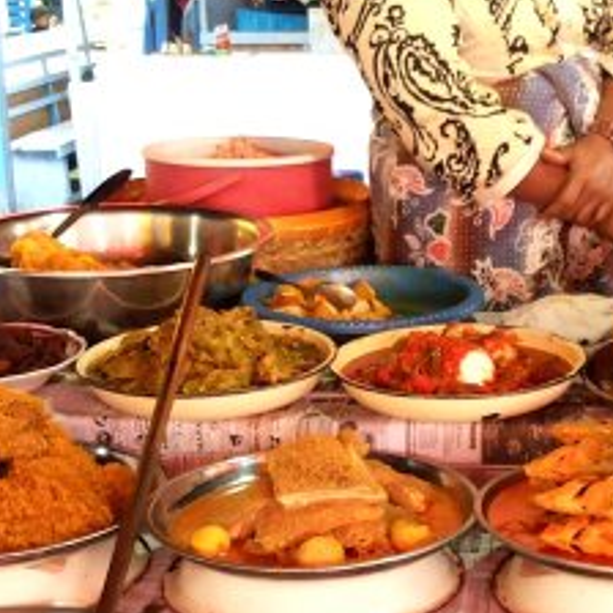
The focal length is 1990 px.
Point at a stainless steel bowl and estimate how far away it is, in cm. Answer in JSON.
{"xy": [247, 477], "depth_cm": 161.4}
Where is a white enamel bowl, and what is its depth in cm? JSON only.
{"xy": [305, 584], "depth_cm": 146.9}
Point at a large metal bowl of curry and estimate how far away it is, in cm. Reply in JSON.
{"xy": [127, 255], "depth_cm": 210.7}
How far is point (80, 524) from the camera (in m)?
1.516
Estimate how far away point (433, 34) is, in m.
1.885
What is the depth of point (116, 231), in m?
2.107
